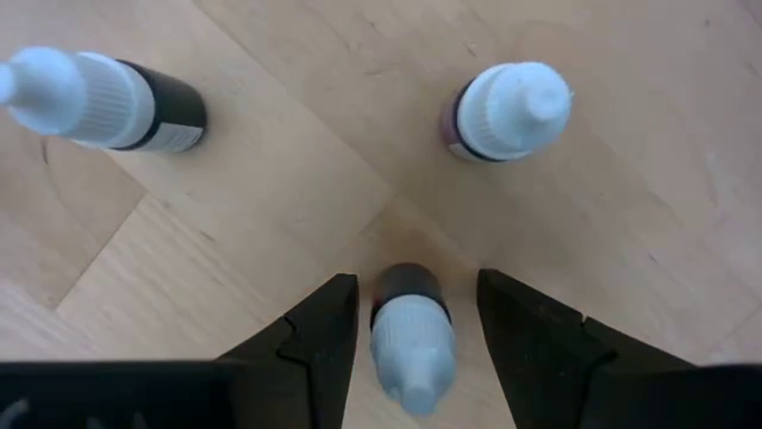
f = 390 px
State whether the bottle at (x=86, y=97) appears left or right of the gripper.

left

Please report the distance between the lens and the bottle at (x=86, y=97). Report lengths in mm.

63

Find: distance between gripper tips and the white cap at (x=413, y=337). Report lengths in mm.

39

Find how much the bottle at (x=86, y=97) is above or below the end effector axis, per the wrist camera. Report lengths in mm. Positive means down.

-52

